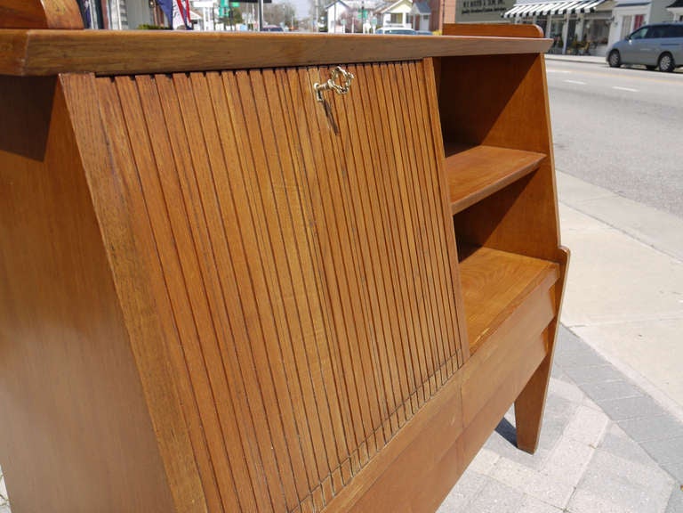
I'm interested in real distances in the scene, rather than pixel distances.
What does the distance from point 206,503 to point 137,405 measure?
7.2 inches

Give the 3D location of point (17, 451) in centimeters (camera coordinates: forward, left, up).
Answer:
(123, 68, -40)

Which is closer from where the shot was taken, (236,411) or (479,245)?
(236,411)

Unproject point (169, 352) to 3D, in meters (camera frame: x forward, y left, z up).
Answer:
(0.80, 0.23, -0.13)

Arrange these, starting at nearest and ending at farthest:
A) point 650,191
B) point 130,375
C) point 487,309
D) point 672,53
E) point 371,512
point 130,375
point 371,512
point 487,309
point 650,191
point 672,53

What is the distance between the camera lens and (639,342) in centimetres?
338

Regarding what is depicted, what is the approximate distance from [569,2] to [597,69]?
1616cm

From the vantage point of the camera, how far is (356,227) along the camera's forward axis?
3.67 ft

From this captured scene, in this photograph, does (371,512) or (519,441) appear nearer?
(371,512)

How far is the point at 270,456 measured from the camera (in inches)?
37.6

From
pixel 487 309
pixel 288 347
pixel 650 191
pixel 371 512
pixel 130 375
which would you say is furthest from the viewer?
pixel 650 191

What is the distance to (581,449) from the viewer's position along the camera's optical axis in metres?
2.51

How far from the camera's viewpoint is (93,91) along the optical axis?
2.28 feet

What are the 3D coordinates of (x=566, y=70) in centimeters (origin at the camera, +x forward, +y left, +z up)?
(2002, -762, 627)

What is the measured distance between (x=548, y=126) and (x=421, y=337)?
115 cm

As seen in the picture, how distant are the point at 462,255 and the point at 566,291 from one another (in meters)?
2.05

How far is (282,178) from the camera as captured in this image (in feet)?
3.12

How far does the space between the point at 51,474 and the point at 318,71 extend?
911mm

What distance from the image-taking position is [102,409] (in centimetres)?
88

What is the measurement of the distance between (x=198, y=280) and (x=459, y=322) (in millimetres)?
871

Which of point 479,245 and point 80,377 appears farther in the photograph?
point 479,245

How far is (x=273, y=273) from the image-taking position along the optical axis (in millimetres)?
937

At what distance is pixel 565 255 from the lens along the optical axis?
2.20 meters
